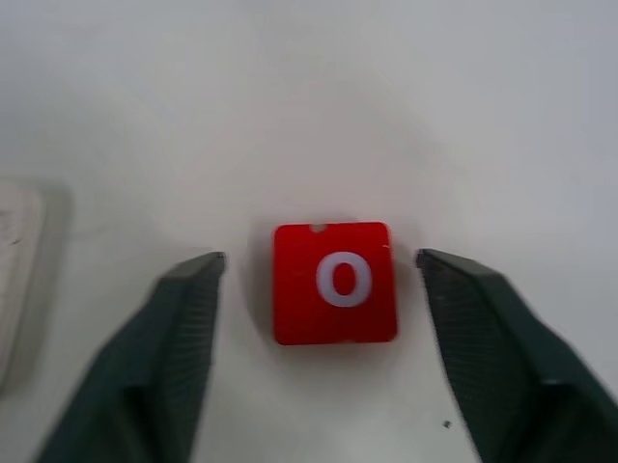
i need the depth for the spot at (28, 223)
I'd estimate 13.2 cm.

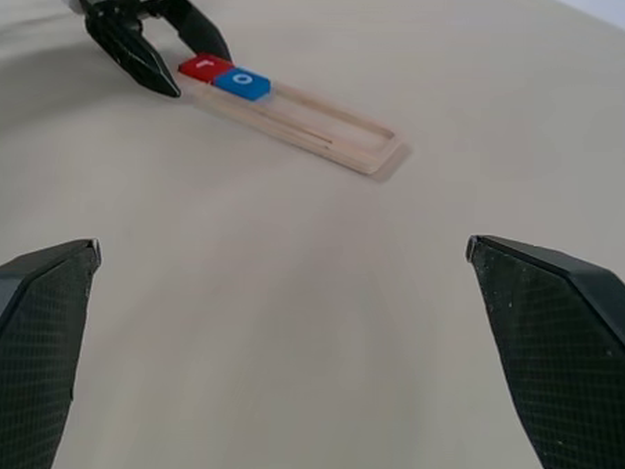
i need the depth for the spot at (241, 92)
I'd estimate 39.0 cm.

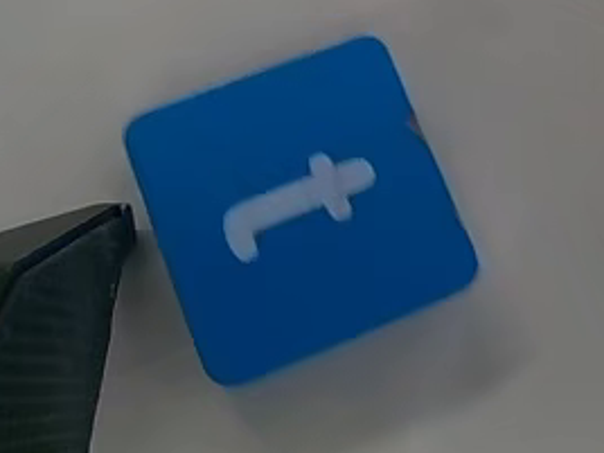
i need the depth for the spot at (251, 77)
I'd estimate 10.8 cm.

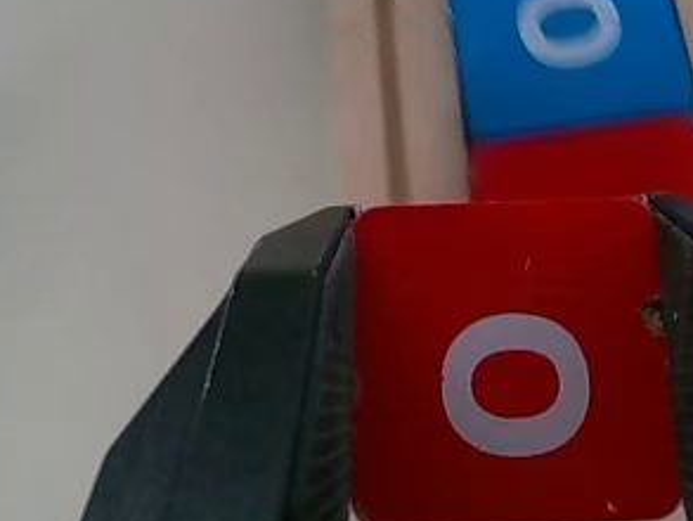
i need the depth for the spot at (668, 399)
I'd estimate 9.1 cm.

